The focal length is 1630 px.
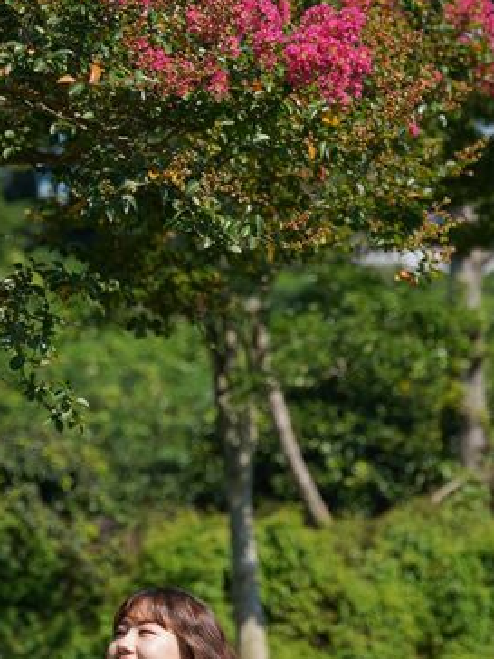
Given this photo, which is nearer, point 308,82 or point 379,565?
point 308,82

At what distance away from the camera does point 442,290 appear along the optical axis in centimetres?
1945

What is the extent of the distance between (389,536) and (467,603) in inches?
35.9

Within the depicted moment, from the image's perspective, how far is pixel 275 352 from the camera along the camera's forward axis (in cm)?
1248

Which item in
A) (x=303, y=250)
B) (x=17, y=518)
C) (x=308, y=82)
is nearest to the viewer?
(x=308, y=82)

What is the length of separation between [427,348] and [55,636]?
13.0ft

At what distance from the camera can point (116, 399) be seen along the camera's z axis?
16000 millimetres

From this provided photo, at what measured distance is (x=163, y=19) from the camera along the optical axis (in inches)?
172

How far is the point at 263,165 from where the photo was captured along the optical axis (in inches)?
193

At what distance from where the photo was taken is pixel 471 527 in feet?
49.5

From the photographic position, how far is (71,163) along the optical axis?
4.92 m

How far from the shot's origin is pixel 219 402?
11.2 meters

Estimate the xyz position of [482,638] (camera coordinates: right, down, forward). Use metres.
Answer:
(2.08, 2.73, 14.39)

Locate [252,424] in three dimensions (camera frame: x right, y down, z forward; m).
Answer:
(0.04, 0.69, 11.89)

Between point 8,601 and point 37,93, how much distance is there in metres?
10.1

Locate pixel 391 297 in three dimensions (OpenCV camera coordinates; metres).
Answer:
(1.14, -0.25, 12.91)

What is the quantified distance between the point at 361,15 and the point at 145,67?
74 centimetres

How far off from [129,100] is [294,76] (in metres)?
0.46

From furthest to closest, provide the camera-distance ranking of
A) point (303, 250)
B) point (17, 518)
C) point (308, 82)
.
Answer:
point (17, 518) → point (303, 250) → point (308, 82)

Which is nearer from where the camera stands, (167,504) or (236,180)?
(236,180)

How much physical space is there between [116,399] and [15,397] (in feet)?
3.31

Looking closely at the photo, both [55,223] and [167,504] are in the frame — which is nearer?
[55,223]

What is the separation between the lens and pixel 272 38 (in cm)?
444
